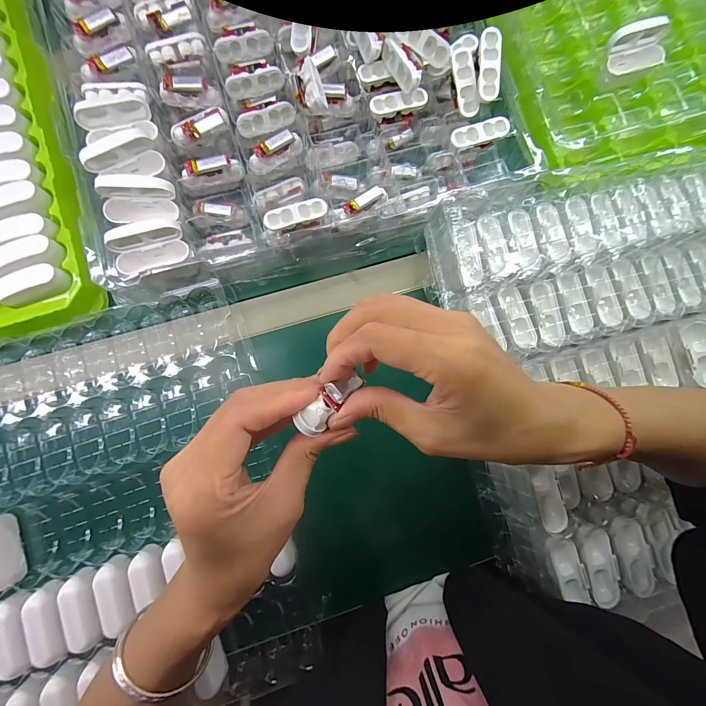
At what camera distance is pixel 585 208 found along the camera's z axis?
0.329 metres

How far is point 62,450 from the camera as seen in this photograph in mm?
324

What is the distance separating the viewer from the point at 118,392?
33.4 centimetres

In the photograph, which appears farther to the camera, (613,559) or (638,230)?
(638,230)

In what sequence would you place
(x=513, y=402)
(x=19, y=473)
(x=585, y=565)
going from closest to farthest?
(x=513, y=402), (x=585, y=565), (x=19, y=473)

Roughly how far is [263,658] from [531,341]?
1.302ft

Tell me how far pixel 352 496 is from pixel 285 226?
1.001 ft

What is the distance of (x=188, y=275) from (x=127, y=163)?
11.4 centimetres

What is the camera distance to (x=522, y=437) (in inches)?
5.97

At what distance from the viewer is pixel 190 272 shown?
36.2cm

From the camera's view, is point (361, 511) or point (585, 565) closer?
point (585, 565)

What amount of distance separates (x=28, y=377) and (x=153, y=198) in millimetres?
226

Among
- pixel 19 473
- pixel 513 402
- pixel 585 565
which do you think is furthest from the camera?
pixel 19 473

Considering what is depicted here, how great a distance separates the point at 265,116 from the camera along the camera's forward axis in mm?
343

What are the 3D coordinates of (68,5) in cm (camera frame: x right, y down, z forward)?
(-30.1, -36.7, 33.9)

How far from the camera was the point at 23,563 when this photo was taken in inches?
12.07

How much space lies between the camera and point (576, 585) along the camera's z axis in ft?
0.903

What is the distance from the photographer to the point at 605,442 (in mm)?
170

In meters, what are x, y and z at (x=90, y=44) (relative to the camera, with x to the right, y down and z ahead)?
(-0.276, -0.324, 0.337)

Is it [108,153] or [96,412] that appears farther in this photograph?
[96,412]

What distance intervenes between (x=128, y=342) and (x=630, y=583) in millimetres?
527

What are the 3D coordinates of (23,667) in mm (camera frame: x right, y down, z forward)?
(-291, 277, 283)

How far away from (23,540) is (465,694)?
1.336 feet
